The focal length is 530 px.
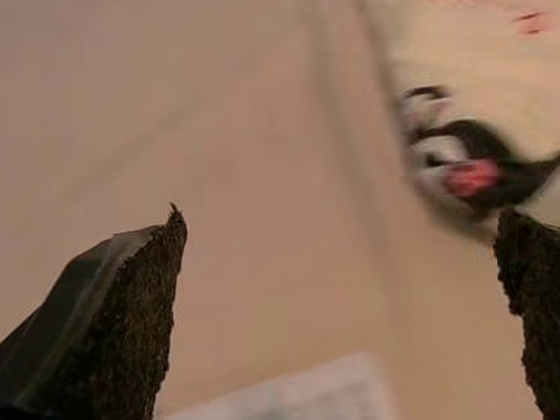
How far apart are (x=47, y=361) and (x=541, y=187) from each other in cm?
38.6

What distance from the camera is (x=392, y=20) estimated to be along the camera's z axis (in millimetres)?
571

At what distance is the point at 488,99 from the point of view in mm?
471

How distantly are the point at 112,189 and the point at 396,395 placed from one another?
299mm

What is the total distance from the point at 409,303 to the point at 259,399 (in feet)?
0.44

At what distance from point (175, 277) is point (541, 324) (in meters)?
0.07

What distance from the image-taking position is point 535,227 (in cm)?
9.4

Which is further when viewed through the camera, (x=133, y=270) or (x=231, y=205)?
(x=231, y=205)

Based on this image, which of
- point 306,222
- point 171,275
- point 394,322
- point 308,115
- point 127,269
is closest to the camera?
point 127,269

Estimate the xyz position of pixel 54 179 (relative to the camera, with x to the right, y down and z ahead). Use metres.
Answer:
(-0.209, -0.028, 0.499)

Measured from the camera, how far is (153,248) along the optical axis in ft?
0.29

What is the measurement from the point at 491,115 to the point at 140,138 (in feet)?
1.07

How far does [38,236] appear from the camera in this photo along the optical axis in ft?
1.51

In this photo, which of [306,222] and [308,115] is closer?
[306,222]

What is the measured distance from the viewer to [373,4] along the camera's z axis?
23.91 inches

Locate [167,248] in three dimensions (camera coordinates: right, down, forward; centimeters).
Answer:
(-2.0, 0.7, 9.7)

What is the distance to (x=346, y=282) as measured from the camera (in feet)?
1.41

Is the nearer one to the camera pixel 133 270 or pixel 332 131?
pixel 133 270

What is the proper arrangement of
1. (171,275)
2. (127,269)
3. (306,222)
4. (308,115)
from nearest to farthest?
1. (127,269)
2. (171,275)
3. (306,222)
4. (308,115)

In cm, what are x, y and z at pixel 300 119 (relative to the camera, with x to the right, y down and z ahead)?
(2.0, -9.1, 53.9)

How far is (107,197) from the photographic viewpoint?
487 millimetres

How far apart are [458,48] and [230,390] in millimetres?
379

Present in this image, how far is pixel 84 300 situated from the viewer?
2.80 inches
